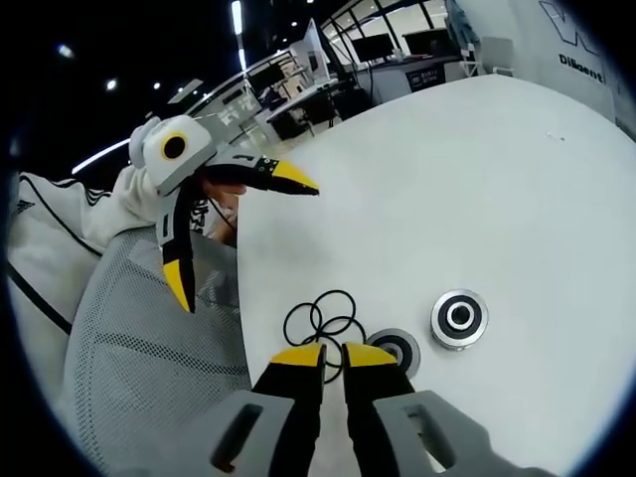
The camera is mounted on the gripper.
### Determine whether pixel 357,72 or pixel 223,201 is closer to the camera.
pixel 223,201

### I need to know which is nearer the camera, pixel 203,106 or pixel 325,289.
pixel 325,289

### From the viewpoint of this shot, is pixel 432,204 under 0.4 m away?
Yes

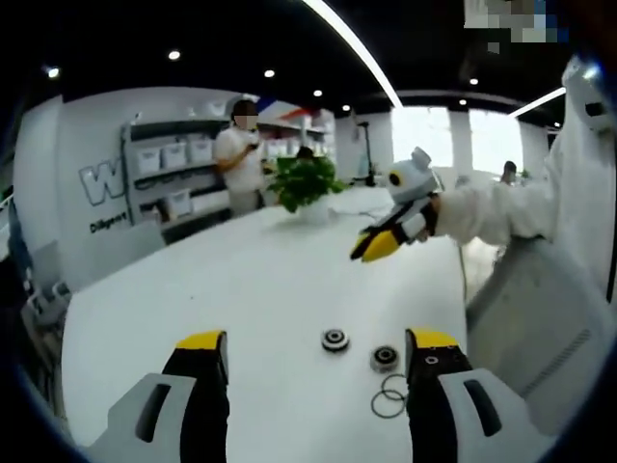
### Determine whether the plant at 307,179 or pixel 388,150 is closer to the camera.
plant at 307,179

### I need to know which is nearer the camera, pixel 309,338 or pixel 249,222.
pixel 309,338

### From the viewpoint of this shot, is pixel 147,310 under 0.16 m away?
No

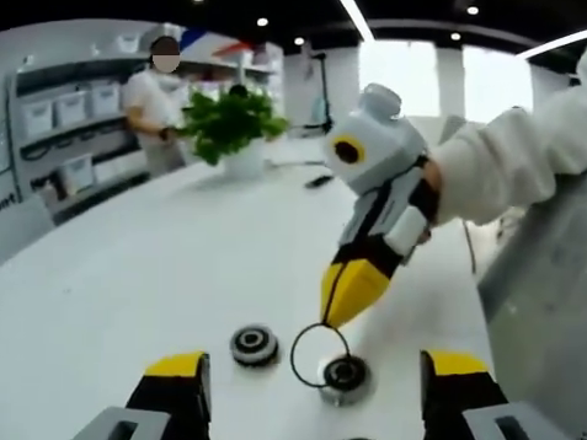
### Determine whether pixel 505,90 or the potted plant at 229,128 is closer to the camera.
potted plant at 229,128

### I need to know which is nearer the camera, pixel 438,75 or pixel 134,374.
pixel 134,374

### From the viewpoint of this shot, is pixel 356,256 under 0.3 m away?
Yes

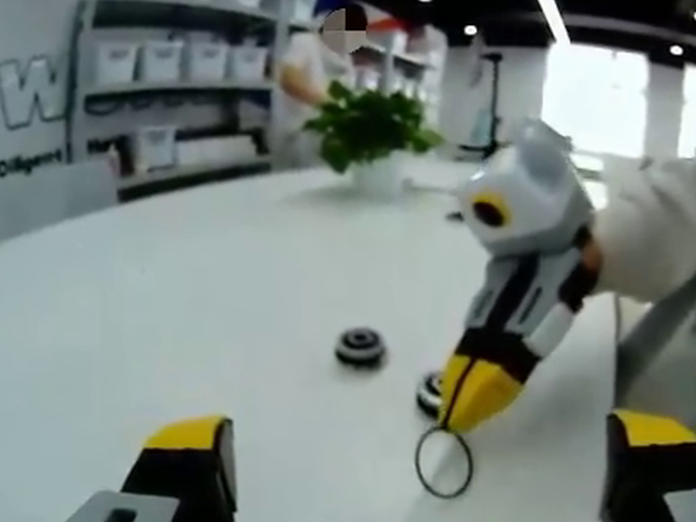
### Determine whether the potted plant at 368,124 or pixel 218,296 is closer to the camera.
pixel 218,296

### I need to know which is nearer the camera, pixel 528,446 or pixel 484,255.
pixel 528,446

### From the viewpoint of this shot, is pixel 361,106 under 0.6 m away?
No

